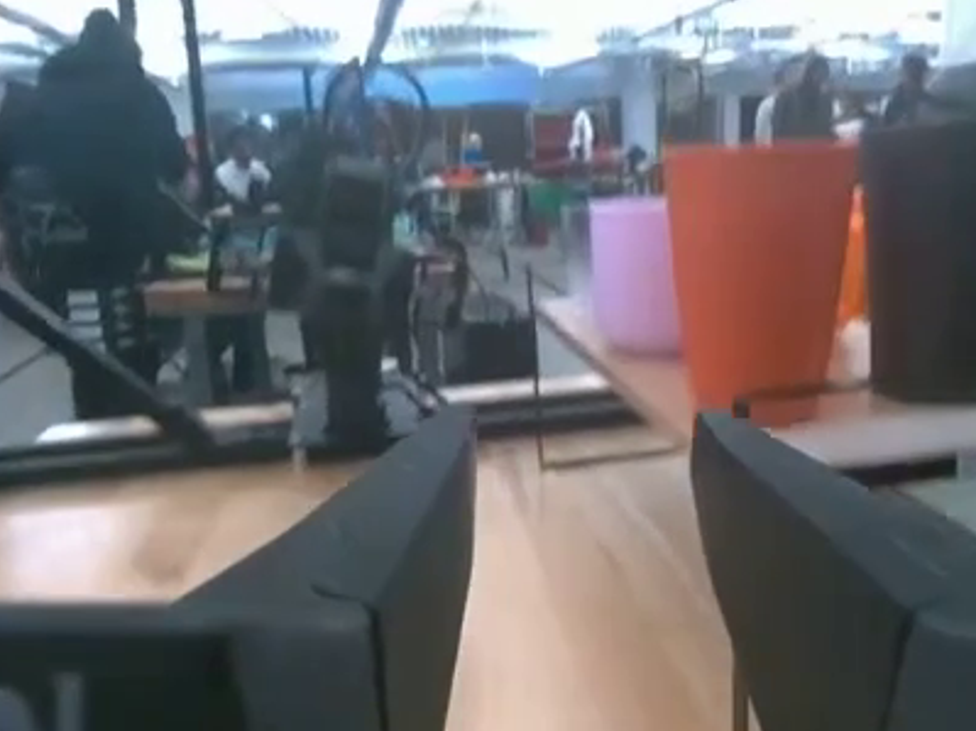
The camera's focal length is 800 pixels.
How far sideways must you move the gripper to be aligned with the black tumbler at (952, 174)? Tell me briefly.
About 17.3 cm right, I think.
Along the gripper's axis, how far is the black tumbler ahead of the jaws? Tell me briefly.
The black tumbler: 23.8 cm.
